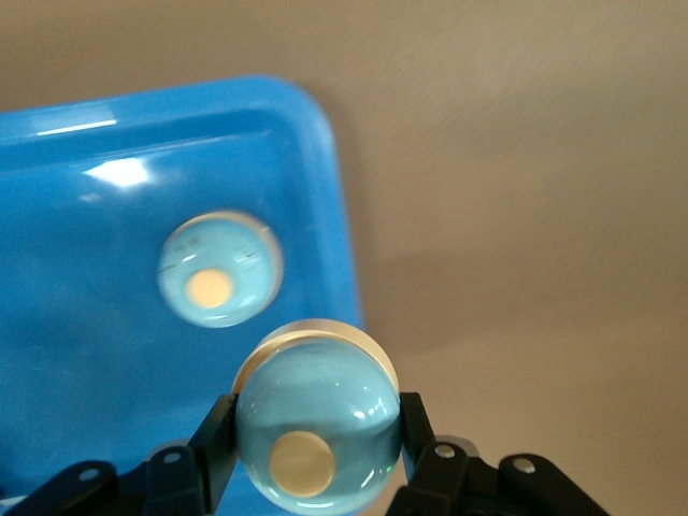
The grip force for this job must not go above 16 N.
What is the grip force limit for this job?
The grip force limit is 16 N.

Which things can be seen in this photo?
Blue tray, two light blue bells, black gripper fingers

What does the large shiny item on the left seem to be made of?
Smooth, glossy plastic

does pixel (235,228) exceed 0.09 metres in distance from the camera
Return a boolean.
true

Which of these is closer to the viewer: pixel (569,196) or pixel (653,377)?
Looks like pixel (569,196).

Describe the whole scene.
A black gripper has its fingers on either side of a shiny light blue dome with a gold-coloured rim and top button, near the edge of a blue tray. A second, similar dome sits inside the tray. The tray rests on a plain tan surface.

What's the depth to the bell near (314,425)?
About 0.124 metres.

